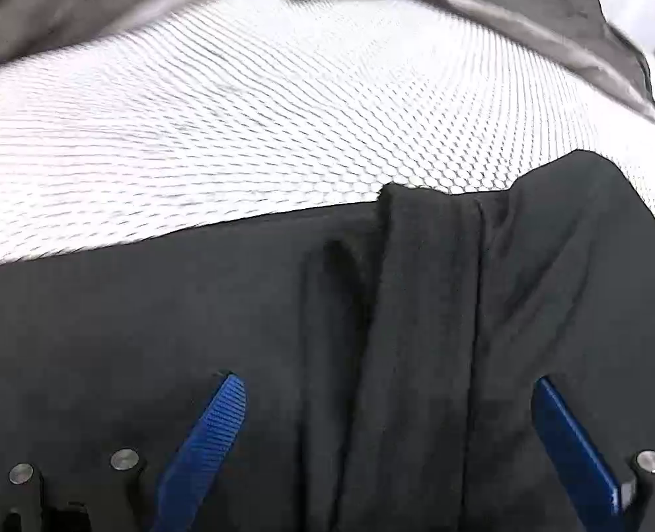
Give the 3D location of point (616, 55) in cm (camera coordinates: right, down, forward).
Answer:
(47.3, -37.0, 49.4)

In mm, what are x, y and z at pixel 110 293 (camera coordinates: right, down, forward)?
(-104, 12, 175)

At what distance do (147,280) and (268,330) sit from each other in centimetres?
6.6

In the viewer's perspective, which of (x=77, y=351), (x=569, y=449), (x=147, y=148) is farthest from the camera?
(x=147, y=148)

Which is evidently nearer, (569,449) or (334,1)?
(569,449)

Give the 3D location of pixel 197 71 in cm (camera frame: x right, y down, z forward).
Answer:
(-10.5, -14.9, 28.2)

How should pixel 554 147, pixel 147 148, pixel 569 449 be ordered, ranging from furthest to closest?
1. pixel 554 147
2. pixel 147 148
3. pixel 569 449

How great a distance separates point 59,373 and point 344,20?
409 millimetres

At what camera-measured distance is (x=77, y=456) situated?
0.129 metres

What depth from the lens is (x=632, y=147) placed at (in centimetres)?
38.6

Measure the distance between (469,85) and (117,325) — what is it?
36.5cm

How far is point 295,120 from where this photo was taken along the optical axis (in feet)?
0.879

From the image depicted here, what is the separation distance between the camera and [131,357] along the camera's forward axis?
0.532 feet

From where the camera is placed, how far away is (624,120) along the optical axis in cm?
40.8

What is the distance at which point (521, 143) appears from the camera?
0.327 m

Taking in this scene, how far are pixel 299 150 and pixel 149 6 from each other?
0.814 ft

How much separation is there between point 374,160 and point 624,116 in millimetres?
410

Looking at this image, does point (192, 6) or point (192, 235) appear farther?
point (192, 6)

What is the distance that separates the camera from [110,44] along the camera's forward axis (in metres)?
0.289

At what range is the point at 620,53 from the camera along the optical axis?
50.3 centimetres

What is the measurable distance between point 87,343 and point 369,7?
456 millimetres

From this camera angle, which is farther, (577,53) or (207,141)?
(577,53)

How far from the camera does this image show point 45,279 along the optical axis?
168 millimetres
